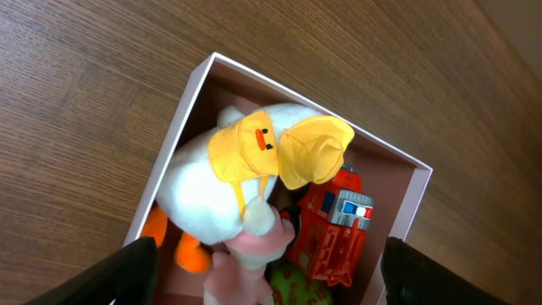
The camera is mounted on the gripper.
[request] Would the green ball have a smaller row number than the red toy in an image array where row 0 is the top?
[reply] no
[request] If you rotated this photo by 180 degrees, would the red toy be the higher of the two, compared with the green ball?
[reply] no
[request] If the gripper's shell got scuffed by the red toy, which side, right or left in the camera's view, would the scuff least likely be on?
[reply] left
